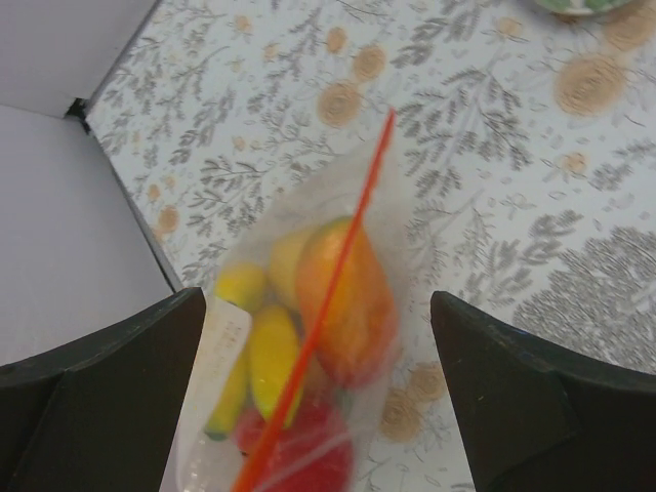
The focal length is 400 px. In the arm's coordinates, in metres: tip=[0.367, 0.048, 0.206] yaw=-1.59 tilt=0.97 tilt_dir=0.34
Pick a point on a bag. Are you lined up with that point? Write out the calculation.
Bag: pixel (283, 404)
Spot straight below the gripper: (425, 274)
Gap right in the picture: about -0.022 m
Gap up in the picture: about -0.048 m
Picture right, in the arm's axes = (cos(yaw), sin(yaw)) = (cos(-1.59), sin(-1.59)) = (-0.019, -1.000)
Picture up, in the arm's axes = (-sin(yaw), cos(yaw)) = (1.000, -0.019)
Move = gap right * picture right + gap up * picture up = -0.022 * (-0.019, -1.000) + (-0.048) * (1.000, -0.019) = (-0.048, 0.023) m
Target = tip + move = (0.367, 0.048) + (-0.048, 0.023) = (0.319, 0.071) m
Length of the move = sqrt((-0.048)^2 + 0.023^2) = 0.053 m
Lined up (within 0.02 m)? 0.053 >= 0.02, so no
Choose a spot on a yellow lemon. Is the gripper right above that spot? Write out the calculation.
Yellow lemon: pixel (288, 248)
Spot straight below the gripper: (425, 274)
Gap right in the picture: about -0.082 m
Gap up in the picture: about 0.019 m
Picture right, in the arm's axes = (cos(yaw), sin(yaw)) = (cos(-1.59), sin(-1.59)) = (-0.019, -1.000)
Picture up, in the arm's axes = (-sin(yaw), cos(yaw)) = (1.000, -0.019)
Move = gap right * picture right + gap up * picture up = -0.082 * (-0.019, -1.000) + 0.019 * (1.000, -0.019) = (0.021, 0.082) m
Target = tip + move = (0.367, 0.048) + (0.021, 0.082) = (0.388, 0.130) m
Length of the move = sqrt(0.021^2 + 0.082^2) = 0.085 m
Lined up (within 0.02 m)? 0.085 >= 0.02, so no
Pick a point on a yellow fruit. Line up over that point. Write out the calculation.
Yellow fruit: pixel (240, 286)
Spot straight below the gripper: (425, 274)
Gap right in the picture: about -0.085 m
Gap up in the picture: about -0.005 m
Picture right, in the arm's axes = (cos(yaw), sin(yaw)) = (cos(-1.59), sin(-1.59)) = (-0.019, -1.000)
Picture up, in the arm's axes = (-sin(yaw), cos(yaw)) = (1.000, -0.019)
Move = gap right * picture right + gap up * picture up = -0.085 * (-0.019, -1.000) + (-0.005) * (1.000, -0.019) = (-0.003, 0.085) m
Target = tip + move = (0.367, 0.048) + (-0.003, 0.085) = (0.364, 0.133) m
Length of the move = sqrt((-0.003)^2 + 0.085^2) = 0.085 m
Lined up before the move (within 0.02 m)? 0.085 >= 0.02, so no
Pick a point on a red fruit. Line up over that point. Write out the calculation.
Red fruit: pixel (318, 445)
Spot straight below the gripper: (425, 274)
Gap right in the picture: about -0.024 m
Gap up in the picture: about -0.082 m
Picture right, in the arm's axes = (cos(yaw), sin(yaw)) = (cos(-1.59), sin(-1.59)) = (-0.019, -1.000)
Picture up, in the arm's axes = (-sin(yaw), cos(yaw)) = (1.000, -0.019)
Move = gap right * picture right + gap up * picture up = -0.024 * (-0.019, -1.000) + (-0.082) * (1.000, -0.019) = (-0.082, 0.026) m
Target = tip + move = (0.367, 0.048) + (-0.082, 0.026) = (0.285, 0.074) m
Length of the move = sqrt((-0.082)^2 + 0.026^2) = 0.086 m
Lined up before the move (within 0.02 m)? 0.086 >= 0.02, so no
